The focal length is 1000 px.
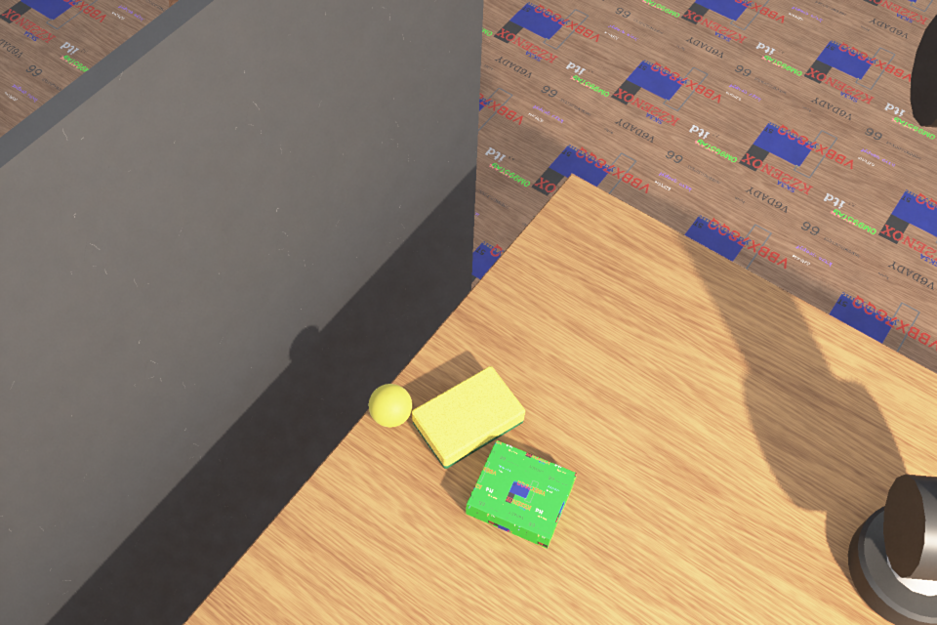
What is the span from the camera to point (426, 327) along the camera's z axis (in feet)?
4.833

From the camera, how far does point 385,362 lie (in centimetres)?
140.5

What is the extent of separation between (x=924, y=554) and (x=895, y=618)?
0.123 metres

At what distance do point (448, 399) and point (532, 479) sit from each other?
116 millimetres

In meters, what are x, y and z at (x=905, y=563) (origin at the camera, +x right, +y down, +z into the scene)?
(0.364, 0.209, 0.830)

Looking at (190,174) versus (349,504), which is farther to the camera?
(349,504)

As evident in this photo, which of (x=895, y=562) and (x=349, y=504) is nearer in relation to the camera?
(x=895, y=562)

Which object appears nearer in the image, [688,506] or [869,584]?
[869,584]

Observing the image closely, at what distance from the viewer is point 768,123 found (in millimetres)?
2051

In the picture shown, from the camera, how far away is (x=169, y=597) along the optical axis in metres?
1.200

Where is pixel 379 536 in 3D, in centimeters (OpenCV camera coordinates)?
(-8.4, 21.1, 93.9)

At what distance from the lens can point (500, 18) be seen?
86.62 inches

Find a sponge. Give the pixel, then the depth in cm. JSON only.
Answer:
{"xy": [468, 417], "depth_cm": 97.7}

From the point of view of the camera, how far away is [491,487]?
3.075ft

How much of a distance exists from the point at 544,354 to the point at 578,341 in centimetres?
4.0

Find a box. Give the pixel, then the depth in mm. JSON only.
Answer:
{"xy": [520, 493], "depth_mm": 935}

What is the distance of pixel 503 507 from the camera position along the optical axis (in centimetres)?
92.7

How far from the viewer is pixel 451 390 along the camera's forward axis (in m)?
0.993

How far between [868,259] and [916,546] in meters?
1.169
